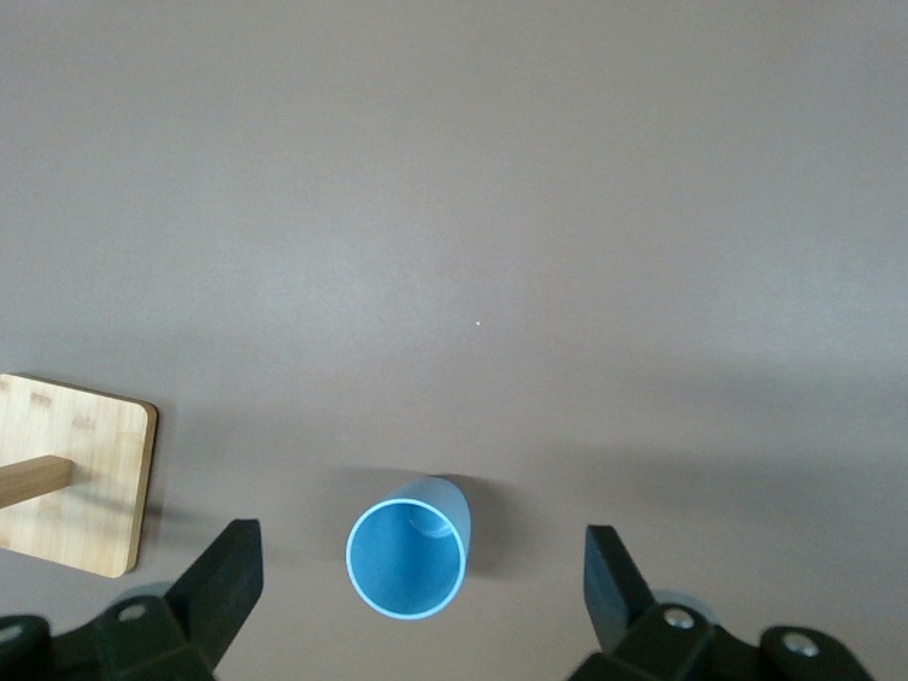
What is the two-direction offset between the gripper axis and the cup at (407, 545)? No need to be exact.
3 cm to the left, 12 cm down
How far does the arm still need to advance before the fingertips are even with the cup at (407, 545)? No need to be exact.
27 cm
